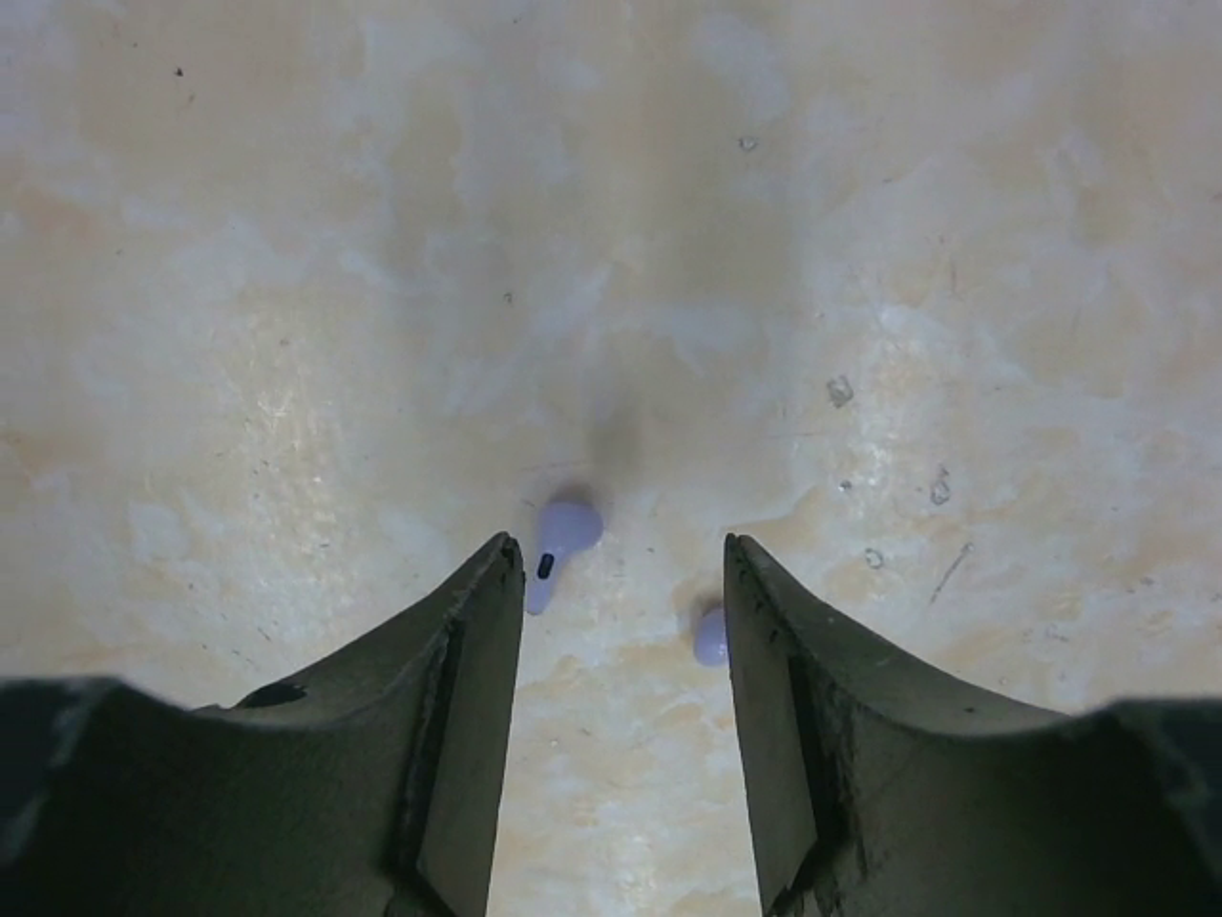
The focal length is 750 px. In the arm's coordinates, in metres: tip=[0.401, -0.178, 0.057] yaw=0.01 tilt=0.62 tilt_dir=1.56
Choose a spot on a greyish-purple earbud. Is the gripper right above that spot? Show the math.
Greyish-purple earbud: at (569, 526)
Spot straight below the gripper: (624, 494)
Offset right in the image ≈ -0.014 m
Offset up in the image ≈ -0.007 m
Image right, in the arm's axes = (cos(yaw), sin(yaw)) = (cos(0.01), sin(0.01)) = (1.000, 0.010)
Image up, in the arm's axes = (-sin(yaw), cos(yaw)) = (-0.010, 1.000)
Move = offset right × image right + offset up × image up = -0.014 × (1.000, 0.010) + (-0.007) × (-0.010, 1.000) = (-0.014, -0.007) m
New position = tip + move = (0.401, -0.178) + (-0.014, -0.007) = (0.387, -0.185) m
Distance to move = √((-0.014)² + (-0.007)²) = 0.016 m
Lined up (within 0.02 m)? 0.016 < 0.02, so yes
